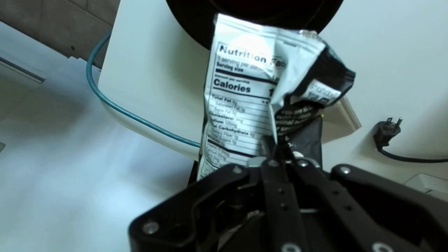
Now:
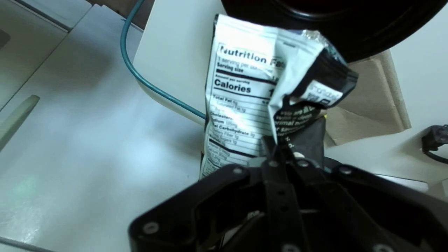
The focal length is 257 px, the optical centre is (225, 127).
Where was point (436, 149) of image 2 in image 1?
[387, 144]
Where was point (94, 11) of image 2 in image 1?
[68, 63]
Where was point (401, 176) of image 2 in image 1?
hidden
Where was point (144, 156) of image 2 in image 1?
[117, 201]
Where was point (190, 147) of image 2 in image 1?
[168, 188]
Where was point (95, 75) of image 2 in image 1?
[67, 120]
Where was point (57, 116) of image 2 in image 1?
[23, 163]
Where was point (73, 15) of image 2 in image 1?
[48, 68]
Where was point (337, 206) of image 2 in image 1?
on the gripper
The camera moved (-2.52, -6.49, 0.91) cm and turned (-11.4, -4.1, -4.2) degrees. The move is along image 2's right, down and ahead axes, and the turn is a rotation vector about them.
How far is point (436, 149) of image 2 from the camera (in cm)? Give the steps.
Same point in image 1: (387, 144)
Lens distortion: small
Without the rotation = (387, 144) rotated by (11.4, 4.1, 4.2) degrees = (414, 105)
Parallax in y = 105 - 149 = -44 px
Pixels from centre = 105 - 127 = -22 px
Depth = (focal length * move down - pixels from centre * move ahead) / parallax = (257 * (-6.49) - (-22) * 0.91) / (-44) = (-1667.93 - (-20.02)) / (-44) = -1647.91 / (-44) = 37.5 cm
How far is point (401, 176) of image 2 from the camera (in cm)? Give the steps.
Same point in image 1: hidden, so can't triangulate
Depth: about 50.4 cm
